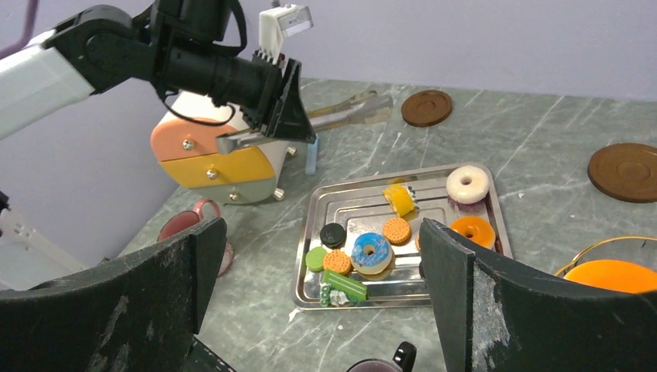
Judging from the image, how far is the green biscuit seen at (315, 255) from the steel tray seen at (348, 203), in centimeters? 12.4 cm.
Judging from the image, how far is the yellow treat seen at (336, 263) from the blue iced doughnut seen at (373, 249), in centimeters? 6.5 cm.
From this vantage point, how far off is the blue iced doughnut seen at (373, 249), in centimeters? 55.9 cm.
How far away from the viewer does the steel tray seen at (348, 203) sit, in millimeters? 658 mm.
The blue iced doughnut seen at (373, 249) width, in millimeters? 61 mm.
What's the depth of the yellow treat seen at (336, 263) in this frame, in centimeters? 56.5 cm.
